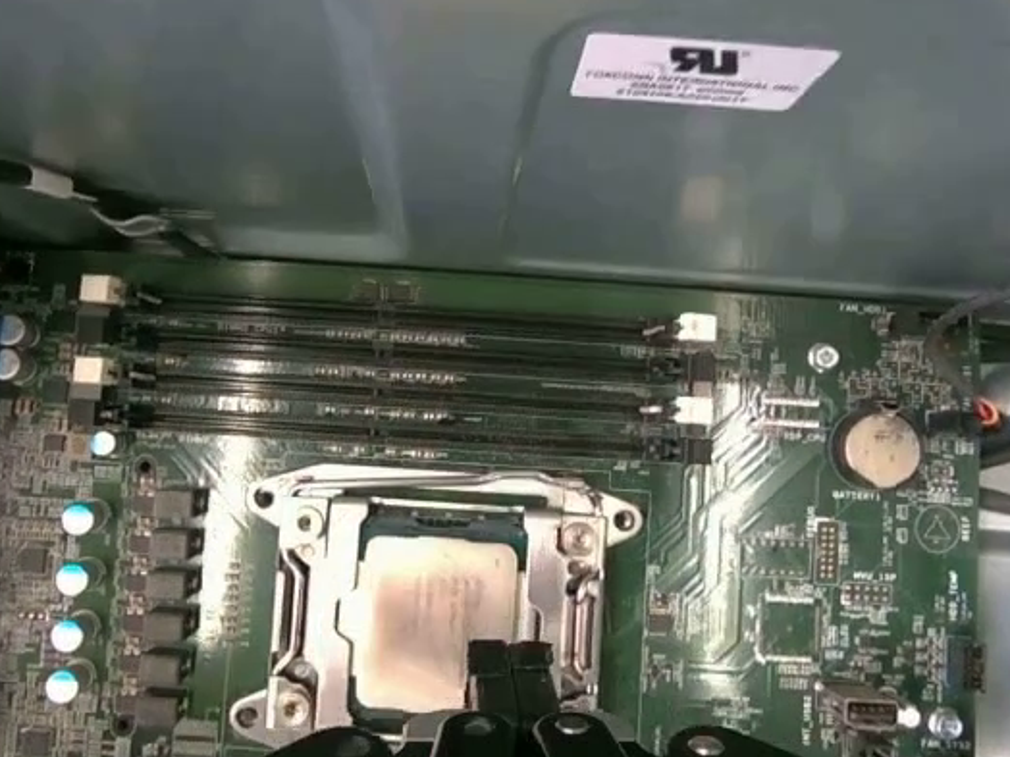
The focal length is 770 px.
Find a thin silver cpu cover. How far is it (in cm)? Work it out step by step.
Pixel: (407, 565)
Endpoints: (275, 603), (600, 616)
Size in pixels = sqrt((600 - 275)^2 + (616 - 603)^2) = 325 px
True size ≈ 8.2 cm
Depth = focal length * true size / size in pixels = 770 * 8.2 / 325 = 19.4 cm
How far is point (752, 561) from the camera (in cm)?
20.1
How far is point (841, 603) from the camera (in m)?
0.201
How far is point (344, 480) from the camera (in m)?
0.197
